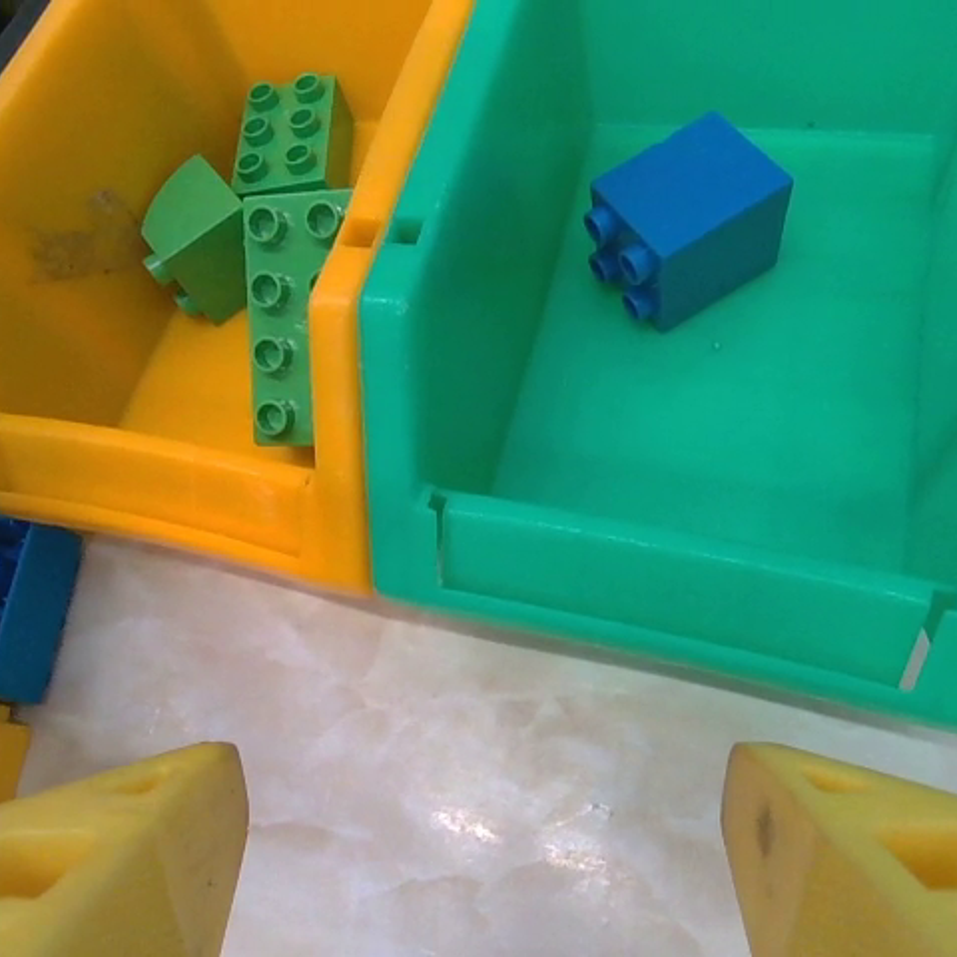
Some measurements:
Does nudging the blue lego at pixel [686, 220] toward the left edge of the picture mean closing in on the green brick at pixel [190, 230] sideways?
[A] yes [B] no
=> A
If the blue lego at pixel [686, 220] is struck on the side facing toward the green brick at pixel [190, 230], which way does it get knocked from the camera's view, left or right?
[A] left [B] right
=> B
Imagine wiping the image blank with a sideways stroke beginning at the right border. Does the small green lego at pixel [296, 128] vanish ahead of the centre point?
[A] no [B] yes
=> A
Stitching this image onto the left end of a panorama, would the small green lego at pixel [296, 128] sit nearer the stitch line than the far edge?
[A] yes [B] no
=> B
